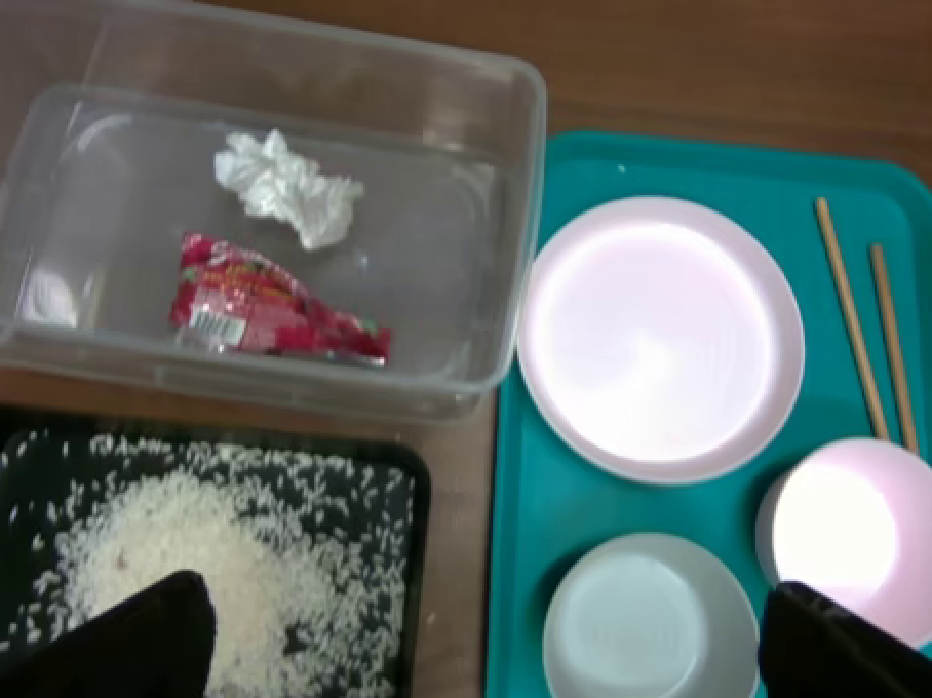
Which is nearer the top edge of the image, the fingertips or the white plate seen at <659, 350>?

the white plate seen at <659, 350>

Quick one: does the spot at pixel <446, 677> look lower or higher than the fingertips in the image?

lower

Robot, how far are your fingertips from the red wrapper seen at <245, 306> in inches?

13.6 inches

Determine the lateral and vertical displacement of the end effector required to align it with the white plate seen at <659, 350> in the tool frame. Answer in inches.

right by 4.3 inches and down by 4.2 inches

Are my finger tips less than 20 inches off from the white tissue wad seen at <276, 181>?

yes

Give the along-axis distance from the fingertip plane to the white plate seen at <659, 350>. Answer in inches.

12.9 inches

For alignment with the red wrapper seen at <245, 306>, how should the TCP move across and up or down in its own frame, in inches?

left by 5.8 inches and down by 2.7 inches

